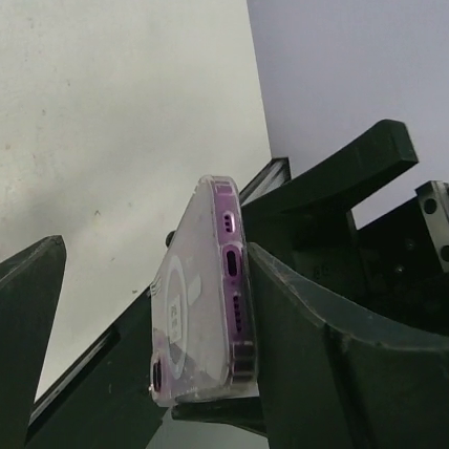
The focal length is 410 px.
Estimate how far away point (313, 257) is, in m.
0.217
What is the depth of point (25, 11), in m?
0.310
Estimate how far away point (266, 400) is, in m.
0.107
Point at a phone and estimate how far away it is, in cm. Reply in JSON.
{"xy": [204, 346], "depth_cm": 14.2}
